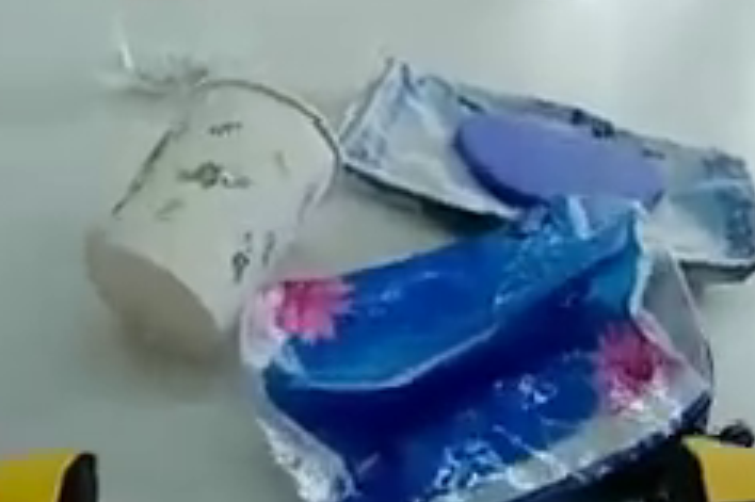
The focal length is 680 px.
is the white paper cup thinner than 7 cm across Answer: Yes.
wondering how long the white paper cup is
Give it in cm. Answer: About 9.6 cm.
